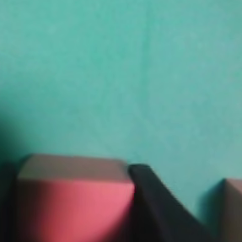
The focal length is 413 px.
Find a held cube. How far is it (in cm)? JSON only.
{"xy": [73, 221], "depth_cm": 10.0}
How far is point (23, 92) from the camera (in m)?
0.138
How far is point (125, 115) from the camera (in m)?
0.136
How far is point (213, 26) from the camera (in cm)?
13.5
